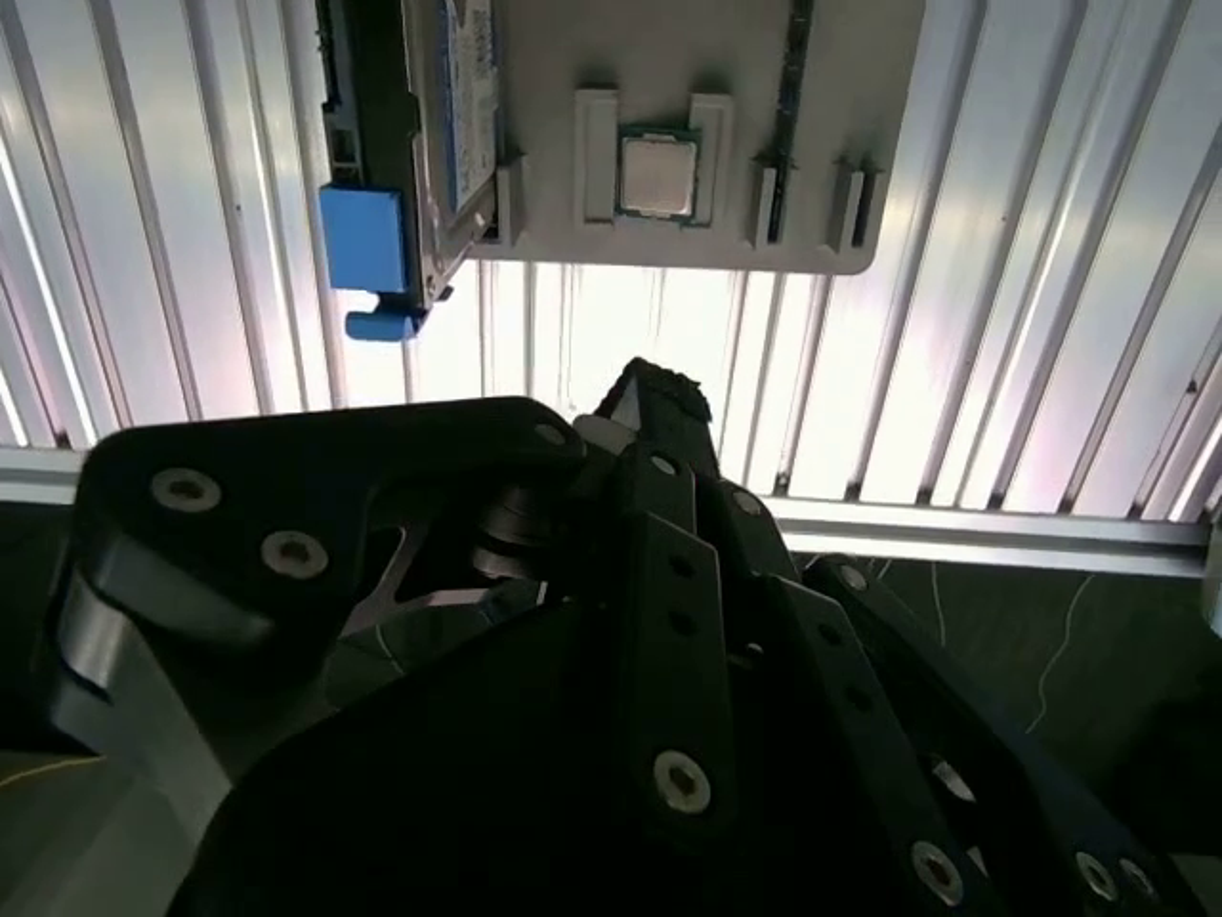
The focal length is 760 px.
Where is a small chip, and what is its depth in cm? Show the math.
Pixel: (655, 161)
Opposite edges: (656, 216), (659, 134)
Apparent size = sqrt((659 - 656)^2 + (216 - 134)^2) = 82 px
Real size ≈ 3.3 cm
Depth = focal length * real size / apparent size = 760 * 3.3 / 82 = 30.6 cm
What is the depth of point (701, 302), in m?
0.368
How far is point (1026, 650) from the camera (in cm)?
151.2
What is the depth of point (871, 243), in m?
0.323
